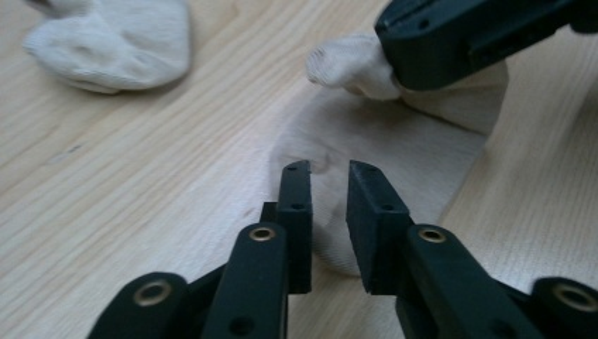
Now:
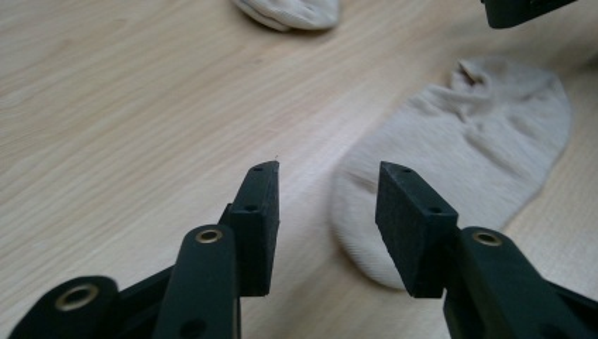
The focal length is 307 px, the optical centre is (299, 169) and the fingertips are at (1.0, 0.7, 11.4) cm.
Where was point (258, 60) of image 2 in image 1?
[74, 147]
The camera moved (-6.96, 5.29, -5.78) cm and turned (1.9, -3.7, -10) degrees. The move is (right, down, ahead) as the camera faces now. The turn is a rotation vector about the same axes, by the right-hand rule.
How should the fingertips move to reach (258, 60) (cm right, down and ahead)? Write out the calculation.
Same point in image 1: (74, 147)
Lens distortion: small
With the camera's turn undone = (74, 147) rotated by (-1.9, 3.7, 10) degrees = (110, 123)
Shift in x = 110 - 258 = -148 px
Pixels from centre = 110 - 299 = -189 px
Depth = (focal length * move right - pixels from centre * move ahead) / shift = (307 * (-6.96) - (-189) * (-5.78)) / (-148) = (-2136.72 - 1092.42) / (-148) = -3229.14 / (-148) = 21.8 cm
Right of the camera = (x - centre x) * depth / focal length = (258 - 299) * 21.8 / 307 = -2.9 cm
Down from the camera = (y - centre y) * depth / focal length = (60 - 169) * 21.8 / 307 = -7.7 cm
Offset = (right, down, depth) - fingertips = (-2.9, -7.7, 21.8) - (1.0, 0.7, 11.4) = (-3.9, -8.4, 10.4) cm
If I closed now, would that point be between the fingertips? no
